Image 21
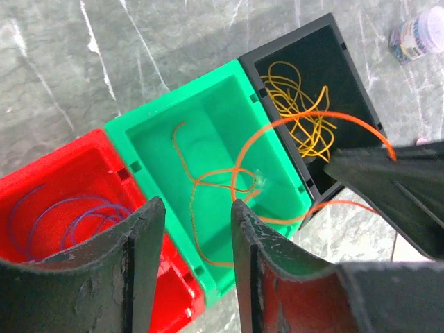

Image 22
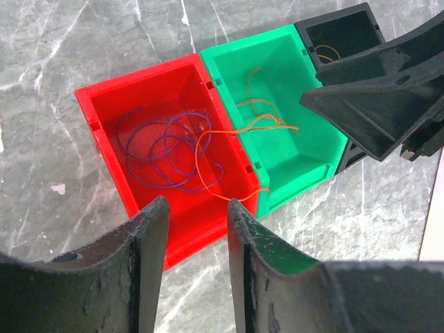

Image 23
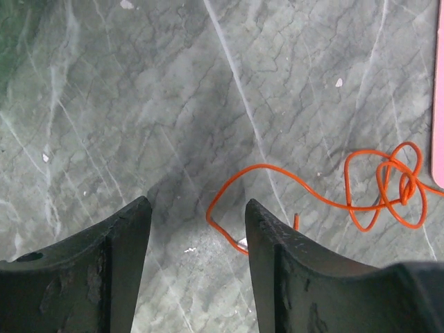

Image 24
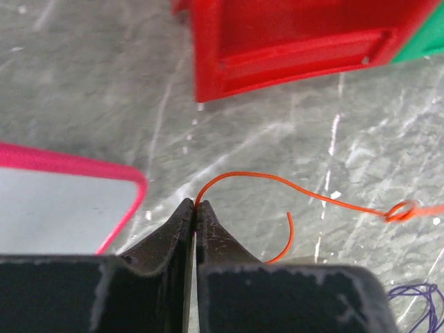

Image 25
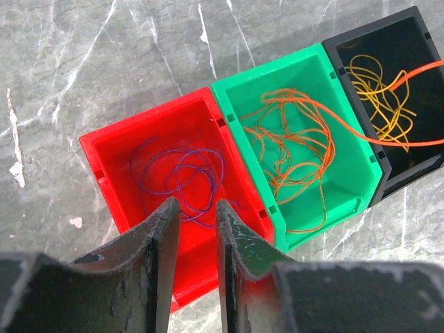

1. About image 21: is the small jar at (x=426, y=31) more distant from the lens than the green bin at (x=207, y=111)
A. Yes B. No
A
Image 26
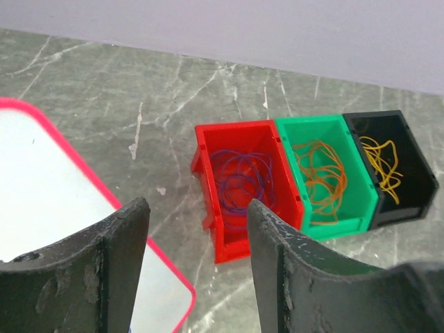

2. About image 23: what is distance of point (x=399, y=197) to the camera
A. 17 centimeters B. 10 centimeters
A
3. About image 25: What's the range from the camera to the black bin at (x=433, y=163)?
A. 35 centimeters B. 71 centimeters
A
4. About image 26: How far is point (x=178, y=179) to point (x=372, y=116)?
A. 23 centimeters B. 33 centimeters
B
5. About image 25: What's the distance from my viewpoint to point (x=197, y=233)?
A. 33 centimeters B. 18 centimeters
A
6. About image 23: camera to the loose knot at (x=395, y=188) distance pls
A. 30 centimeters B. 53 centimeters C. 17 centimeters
C
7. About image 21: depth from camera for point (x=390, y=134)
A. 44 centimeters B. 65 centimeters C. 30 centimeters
A
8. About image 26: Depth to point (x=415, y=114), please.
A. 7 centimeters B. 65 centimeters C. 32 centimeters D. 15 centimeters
B
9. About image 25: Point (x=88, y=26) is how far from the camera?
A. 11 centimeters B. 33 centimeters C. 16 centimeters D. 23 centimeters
B
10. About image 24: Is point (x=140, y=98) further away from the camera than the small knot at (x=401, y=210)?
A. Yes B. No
B
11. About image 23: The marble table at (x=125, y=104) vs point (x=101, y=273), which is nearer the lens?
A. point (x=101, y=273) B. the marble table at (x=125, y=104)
A
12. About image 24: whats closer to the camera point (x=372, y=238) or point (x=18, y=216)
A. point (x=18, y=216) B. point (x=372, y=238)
A
